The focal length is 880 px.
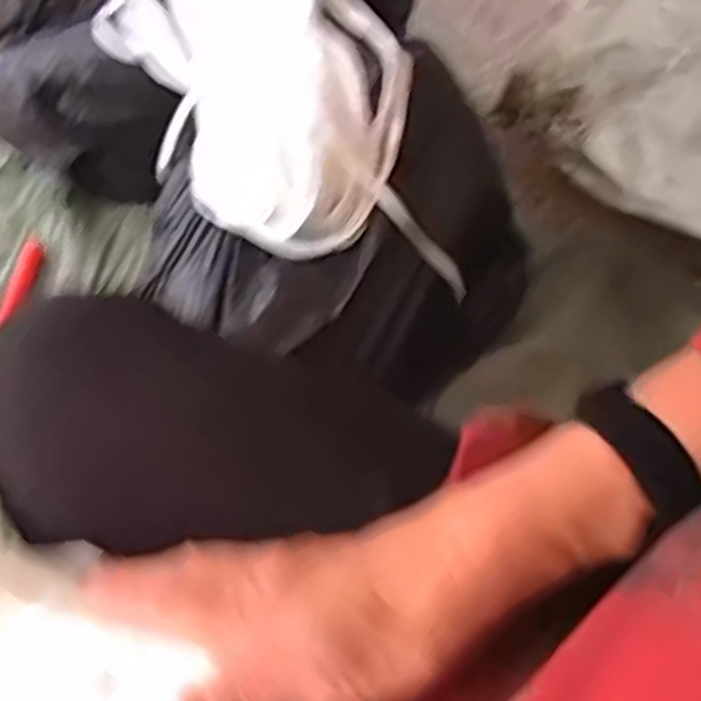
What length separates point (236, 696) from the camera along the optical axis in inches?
12.55

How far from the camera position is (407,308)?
0.789m

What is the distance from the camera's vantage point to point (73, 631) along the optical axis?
34.4cm

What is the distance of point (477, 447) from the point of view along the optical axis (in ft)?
1.246

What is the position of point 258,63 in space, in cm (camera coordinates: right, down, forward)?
(-8.6, -26.6, 82.6)

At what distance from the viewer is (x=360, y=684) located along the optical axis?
12.22 inches

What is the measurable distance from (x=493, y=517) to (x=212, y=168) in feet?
1.726

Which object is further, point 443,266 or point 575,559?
point 443,266

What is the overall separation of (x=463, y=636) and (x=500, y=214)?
628 mm

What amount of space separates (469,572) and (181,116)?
653 millimetres

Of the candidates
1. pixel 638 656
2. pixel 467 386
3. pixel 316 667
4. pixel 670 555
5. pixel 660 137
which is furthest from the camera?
pixel 467 386

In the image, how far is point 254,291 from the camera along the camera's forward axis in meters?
0.731

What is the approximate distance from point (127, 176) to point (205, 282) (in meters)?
0.229

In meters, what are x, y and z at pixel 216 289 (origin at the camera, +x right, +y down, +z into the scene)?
(-0.113, -0.050, 0.733)

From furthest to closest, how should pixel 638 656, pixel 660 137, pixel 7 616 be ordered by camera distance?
1. pixel 660 137
2. pixel 7 616
3. pixel 638 656

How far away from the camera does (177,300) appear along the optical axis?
2.548ft

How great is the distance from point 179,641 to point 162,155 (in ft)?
2.104

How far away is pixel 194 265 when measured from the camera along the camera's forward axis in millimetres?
767

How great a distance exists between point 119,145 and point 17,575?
1.934ft

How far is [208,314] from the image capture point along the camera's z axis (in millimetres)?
725

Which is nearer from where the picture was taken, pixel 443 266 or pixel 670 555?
pixel 670 555

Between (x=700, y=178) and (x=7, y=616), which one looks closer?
(x=7, y=616)

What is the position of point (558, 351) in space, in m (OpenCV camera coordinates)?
(0.223, 0.002, 0.962)
